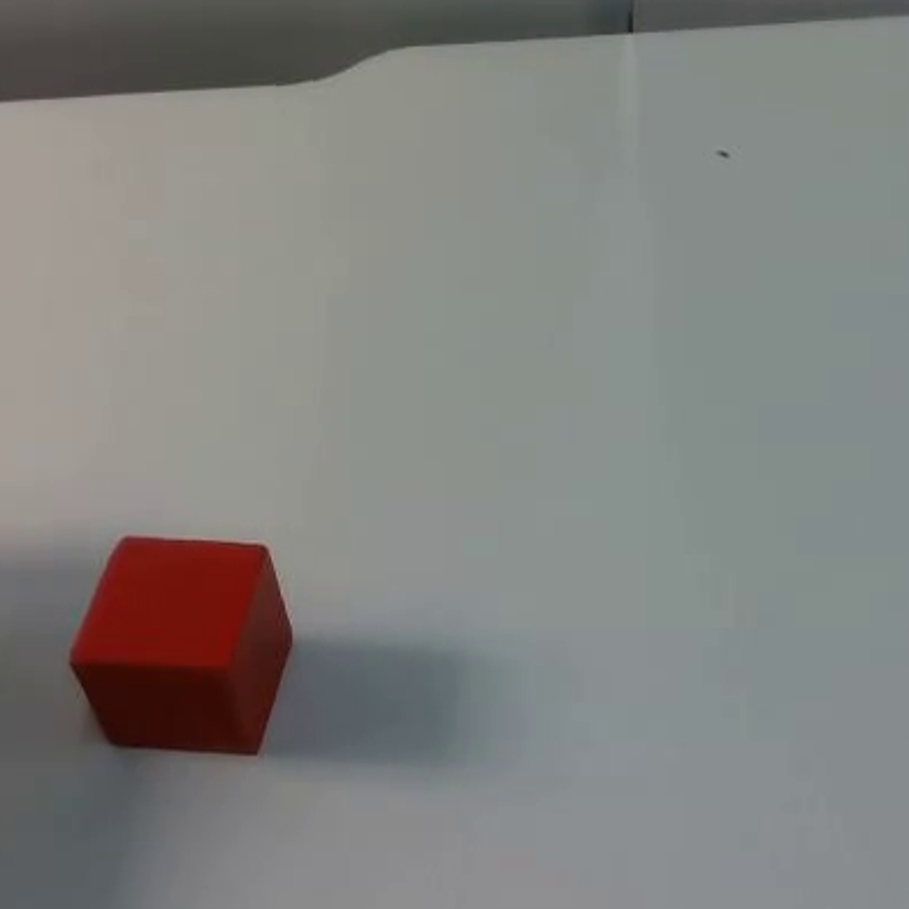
Prompt: The cube less wide than 10 cm?
Response: Yes

Prompt: From where this photo was taken, how far away is the cube, in centimeters?
Response: ~42.8 cm

